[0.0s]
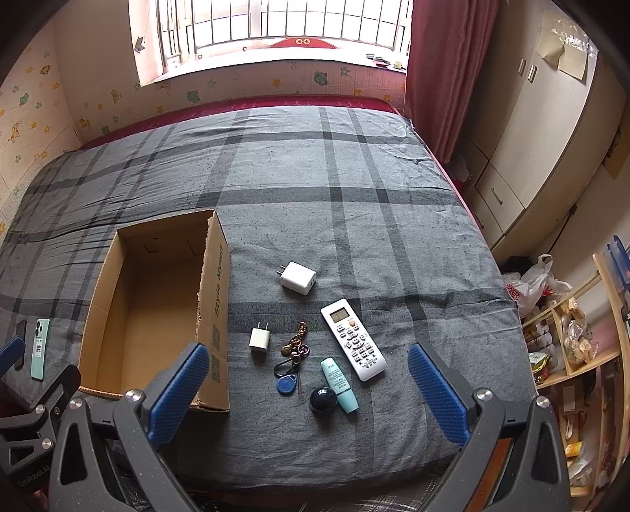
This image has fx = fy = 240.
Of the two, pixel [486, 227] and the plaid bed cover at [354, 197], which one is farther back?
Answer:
Pixel [486, 227]
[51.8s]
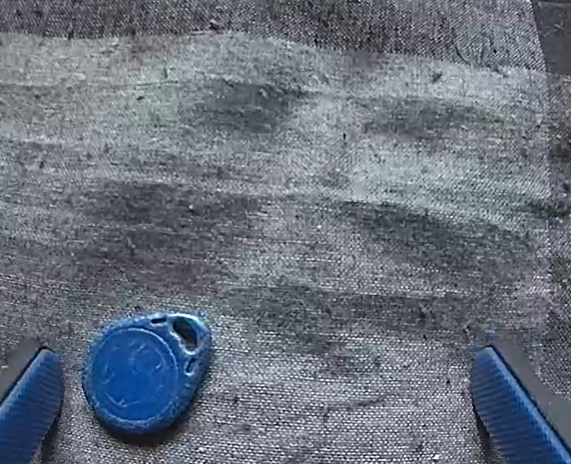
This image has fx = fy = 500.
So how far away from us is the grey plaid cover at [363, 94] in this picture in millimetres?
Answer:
125 mm
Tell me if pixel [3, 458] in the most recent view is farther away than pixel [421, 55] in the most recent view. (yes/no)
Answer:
No
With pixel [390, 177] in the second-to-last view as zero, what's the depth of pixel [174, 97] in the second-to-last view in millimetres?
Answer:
323 mm
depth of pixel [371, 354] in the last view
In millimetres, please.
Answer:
111 mm
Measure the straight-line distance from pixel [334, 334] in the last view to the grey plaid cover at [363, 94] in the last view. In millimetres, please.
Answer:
61 mm
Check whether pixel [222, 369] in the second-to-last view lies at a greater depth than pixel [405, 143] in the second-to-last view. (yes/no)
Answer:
No
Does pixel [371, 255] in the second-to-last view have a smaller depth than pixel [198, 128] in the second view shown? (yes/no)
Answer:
No
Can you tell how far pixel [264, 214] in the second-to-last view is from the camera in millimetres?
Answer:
510 mm
